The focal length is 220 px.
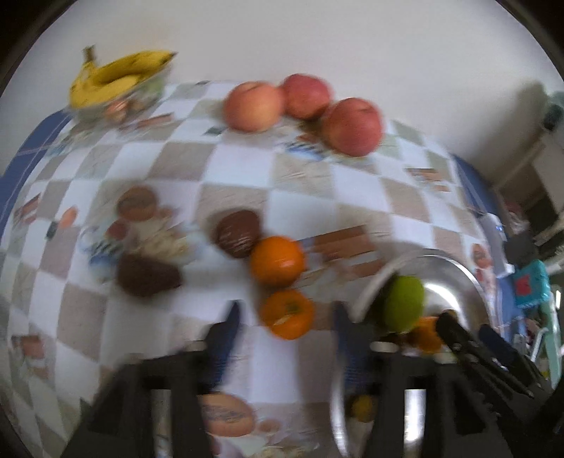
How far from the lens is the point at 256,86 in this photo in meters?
0.20

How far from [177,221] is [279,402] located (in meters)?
0.18

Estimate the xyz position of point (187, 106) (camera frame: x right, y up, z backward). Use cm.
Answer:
(-15.2, 21.7, -25.6)

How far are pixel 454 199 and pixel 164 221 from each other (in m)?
0.42

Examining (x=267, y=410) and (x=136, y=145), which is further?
(x=136, y=145)

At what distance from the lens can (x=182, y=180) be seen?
19.3cm

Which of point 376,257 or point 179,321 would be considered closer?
point 179,321

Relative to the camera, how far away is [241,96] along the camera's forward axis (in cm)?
19.7

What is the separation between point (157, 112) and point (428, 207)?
0.42 metres

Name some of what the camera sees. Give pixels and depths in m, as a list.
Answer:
- orange (287, 314): 0.137 m
- bowl (455, 268): 0.185 m

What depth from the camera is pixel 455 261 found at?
18.4 cm

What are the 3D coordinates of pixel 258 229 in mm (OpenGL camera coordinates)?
(-21, 14, -165)

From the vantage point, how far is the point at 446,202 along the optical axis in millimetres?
266

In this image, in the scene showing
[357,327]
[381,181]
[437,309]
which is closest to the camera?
[357,327]

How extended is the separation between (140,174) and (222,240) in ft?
0.46

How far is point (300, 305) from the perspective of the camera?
0.14 meters

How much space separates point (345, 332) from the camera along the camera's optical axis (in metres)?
0.09

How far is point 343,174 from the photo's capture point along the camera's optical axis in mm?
235
